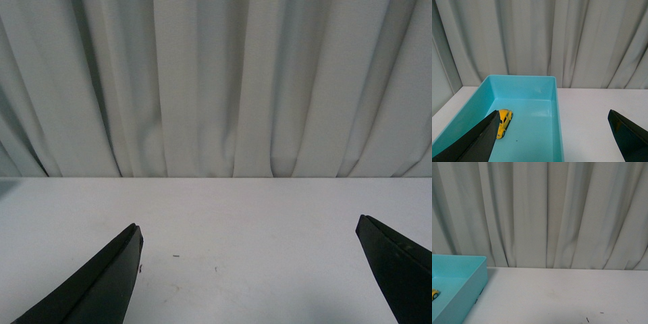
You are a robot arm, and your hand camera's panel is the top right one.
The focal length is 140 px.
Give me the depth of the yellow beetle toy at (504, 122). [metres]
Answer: 0.365 m, roughly.
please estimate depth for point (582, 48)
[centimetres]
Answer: 46.2 cm, roughly.
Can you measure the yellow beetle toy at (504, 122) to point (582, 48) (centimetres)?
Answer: Around 34.4 cm.
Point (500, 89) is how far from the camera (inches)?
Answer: 18.7 in, roughly.
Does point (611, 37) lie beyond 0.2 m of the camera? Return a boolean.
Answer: True
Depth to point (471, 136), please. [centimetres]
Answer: I'd estimate 7.1 cm.
